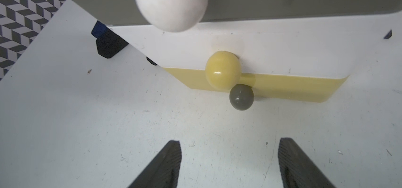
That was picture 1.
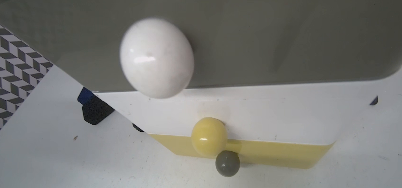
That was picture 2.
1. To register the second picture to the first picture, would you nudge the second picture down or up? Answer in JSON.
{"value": "up"}
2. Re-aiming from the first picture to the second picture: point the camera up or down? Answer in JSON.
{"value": "up"}
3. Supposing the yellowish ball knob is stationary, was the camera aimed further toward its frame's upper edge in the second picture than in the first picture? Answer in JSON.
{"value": "yes"}
